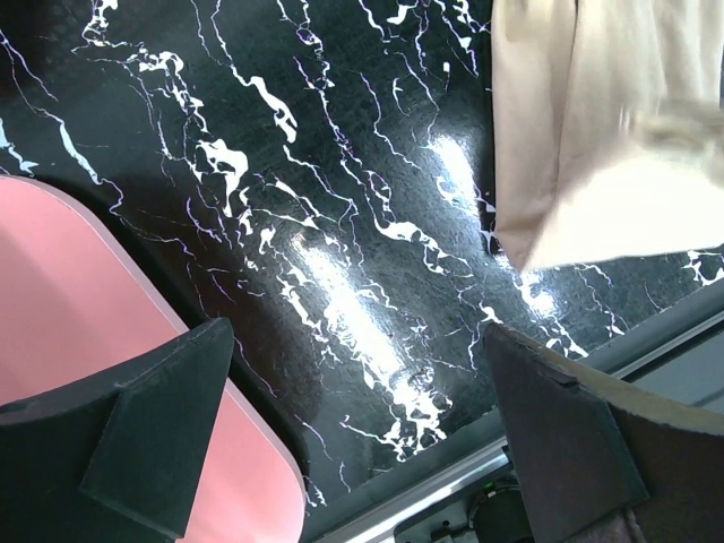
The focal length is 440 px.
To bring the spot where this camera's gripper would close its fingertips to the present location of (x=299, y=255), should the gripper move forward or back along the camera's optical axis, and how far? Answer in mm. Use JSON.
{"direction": "forward", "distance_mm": 195}

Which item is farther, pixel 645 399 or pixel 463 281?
pixel 463 281

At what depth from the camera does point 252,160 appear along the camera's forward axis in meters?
0.327

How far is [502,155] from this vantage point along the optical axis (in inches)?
12.67

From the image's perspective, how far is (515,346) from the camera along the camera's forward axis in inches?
4.87

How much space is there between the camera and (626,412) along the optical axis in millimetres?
74

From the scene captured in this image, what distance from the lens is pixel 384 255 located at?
1.132 feet

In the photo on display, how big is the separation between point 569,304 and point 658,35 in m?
0.203

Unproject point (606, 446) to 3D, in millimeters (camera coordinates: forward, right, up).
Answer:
(77, 43, -30)

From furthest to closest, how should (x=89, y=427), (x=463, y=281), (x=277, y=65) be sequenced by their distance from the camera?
(x=463, y=281) → (x=277, y=65) → (x=89, y=427)

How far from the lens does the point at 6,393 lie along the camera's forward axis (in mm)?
334

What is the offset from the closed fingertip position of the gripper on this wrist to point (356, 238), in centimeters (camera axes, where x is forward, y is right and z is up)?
(19.3, -0.3, 4.8)

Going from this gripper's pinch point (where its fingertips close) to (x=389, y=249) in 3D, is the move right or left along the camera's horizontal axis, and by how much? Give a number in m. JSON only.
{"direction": "right", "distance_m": 0.022}

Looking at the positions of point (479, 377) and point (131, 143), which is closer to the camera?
point (131, 143)

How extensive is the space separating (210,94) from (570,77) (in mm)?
258

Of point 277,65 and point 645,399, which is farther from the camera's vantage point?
point 277,65

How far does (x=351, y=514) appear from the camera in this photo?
414 millimetres

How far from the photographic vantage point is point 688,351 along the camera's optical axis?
14.45 inches

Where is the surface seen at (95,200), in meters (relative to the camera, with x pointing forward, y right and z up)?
(0.331, -0.203, 0.057)

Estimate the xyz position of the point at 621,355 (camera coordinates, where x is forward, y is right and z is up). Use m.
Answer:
(0.371, 0.219, -0.068)

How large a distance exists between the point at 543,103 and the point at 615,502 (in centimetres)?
30.3

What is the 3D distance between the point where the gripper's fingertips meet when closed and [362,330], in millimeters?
211

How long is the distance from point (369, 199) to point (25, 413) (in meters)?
0.284

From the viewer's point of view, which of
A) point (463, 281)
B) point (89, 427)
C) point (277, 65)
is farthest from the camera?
point (463, 281)

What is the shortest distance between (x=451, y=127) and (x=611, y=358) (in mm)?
235

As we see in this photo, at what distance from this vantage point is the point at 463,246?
0.345 metres

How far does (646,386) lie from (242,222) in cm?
36.1
